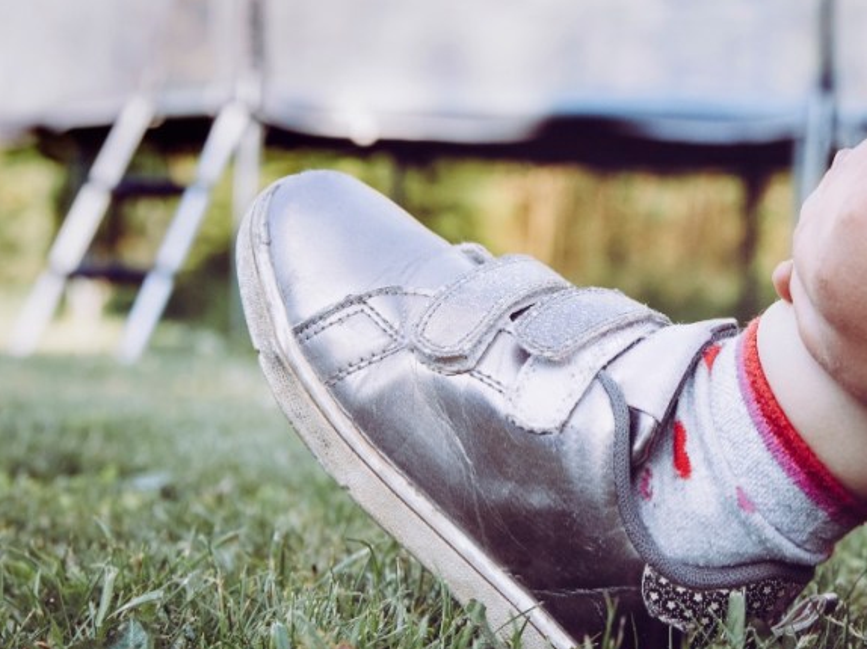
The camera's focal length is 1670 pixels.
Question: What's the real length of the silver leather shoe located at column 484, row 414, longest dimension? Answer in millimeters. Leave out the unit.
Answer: 180

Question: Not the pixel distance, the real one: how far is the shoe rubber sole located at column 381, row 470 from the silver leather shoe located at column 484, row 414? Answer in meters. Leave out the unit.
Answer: 0.039

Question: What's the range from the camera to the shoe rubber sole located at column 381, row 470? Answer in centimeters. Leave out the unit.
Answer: 46.3

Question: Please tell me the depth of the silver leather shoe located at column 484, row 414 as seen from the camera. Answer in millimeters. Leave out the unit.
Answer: 442

